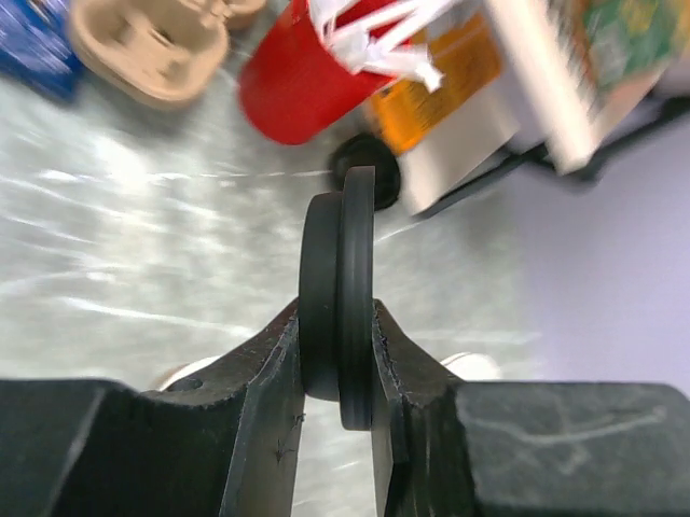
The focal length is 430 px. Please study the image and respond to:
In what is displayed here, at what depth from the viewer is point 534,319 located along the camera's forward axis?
67.8 centimetres

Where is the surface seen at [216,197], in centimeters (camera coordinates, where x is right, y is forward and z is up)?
(-13.4, 41.4, 5.7)

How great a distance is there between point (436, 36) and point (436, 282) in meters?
0.313

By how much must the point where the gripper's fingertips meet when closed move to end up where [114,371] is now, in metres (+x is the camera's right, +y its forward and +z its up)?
(-0.191, 0.198, -0.077)

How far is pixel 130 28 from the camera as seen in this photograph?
36.2 cm

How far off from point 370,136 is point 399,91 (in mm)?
68

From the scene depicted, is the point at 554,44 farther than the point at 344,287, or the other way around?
the point at 554,44

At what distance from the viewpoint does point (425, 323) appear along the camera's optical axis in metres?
0.547

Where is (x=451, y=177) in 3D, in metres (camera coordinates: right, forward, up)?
(0.131, 0.567, 0.105)

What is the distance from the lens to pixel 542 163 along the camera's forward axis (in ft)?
1.617

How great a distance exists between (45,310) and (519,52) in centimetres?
43.7

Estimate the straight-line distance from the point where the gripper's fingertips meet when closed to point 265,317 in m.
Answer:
0.293

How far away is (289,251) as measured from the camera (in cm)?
45.1

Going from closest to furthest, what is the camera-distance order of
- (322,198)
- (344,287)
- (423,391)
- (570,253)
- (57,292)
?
(423,391), (344,287), (322,198), (57,292), (570,253)

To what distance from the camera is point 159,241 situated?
37.9 centimetres

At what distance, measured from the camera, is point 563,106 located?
0.364 m

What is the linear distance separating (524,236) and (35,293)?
0.634 metres

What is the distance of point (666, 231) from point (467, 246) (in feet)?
0.792

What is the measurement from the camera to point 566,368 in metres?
0.641

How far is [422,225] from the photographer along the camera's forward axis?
1.852 ft

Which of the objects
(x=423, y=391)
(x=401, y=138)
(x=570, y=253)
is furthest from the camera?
(x=570, y=253)

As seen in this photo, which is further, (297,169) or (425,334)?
(425,334)

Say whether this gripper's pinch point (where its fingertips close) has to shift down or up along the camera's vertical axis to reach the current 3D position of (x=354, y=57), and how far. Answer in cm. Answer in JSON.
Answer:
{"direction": "up", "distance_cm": 17.9}

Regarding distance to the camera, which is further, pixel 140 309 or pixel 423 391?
pixel 140 309

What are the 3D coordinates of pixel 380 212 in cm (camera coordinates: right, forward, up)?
(3.4, 52.8, 5.4)

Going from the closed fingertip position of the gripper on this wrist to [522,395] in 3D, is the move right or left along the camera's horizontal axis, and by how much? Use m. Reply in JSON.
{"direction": "right", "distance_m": 0.019}

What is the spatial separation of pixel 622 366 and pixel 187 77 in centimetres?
62.9
